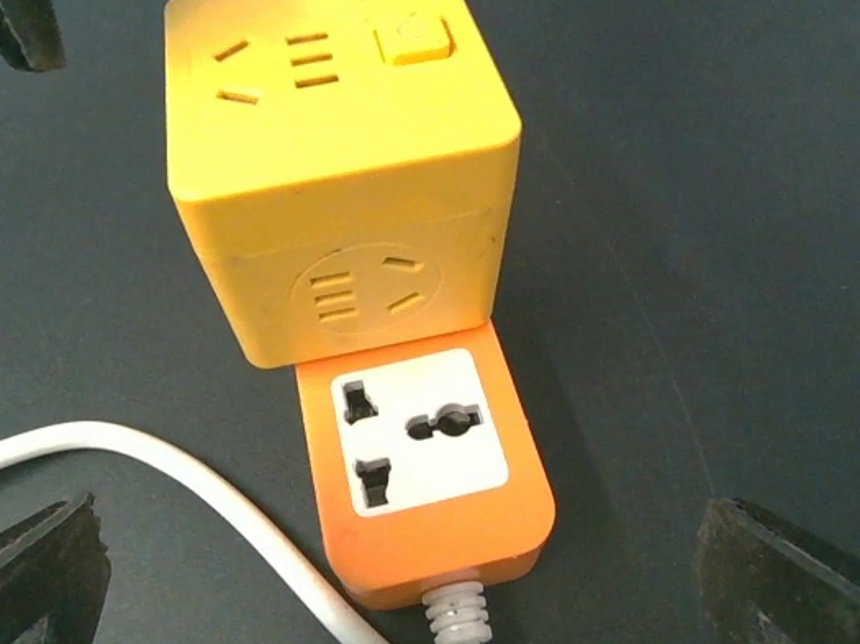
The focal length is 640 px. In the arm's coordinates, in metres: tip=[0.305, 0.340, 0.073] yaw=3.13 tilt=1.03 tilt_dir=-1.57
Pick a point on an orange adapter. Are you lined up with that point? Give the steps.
Orange adapter: at (433, 494)
Where the gripper would land, going straight down: (403, 582)
Error right in the image ≈ 0.007 m
Error up in the image ≈ 0.017 m
Image right, in the arm's axes = (cos(yaw), sin(yaw)) = (cos(3.13), sin(3.13)) = (-1.000, 0.012)
Image up, in the arm's axes = (-sin(yaw), cos(yaw)) = (-0.012, -1.000)
Move = error right × image right + error up × image up = 0.007 × (-1.000, 0.012) + 0.017 × (-0.012, -1.000) = (-0.007, -0.017) m
New position = tip + move = (0.305, 0.340) + (-0.007, -0.017) = (0.298, 0.323) m
Distance to move = √((-0.007)² + (-0.017)²) = 0.018 m
Lined up (within 0.02 m)? 0.018 < 0.02, so yes
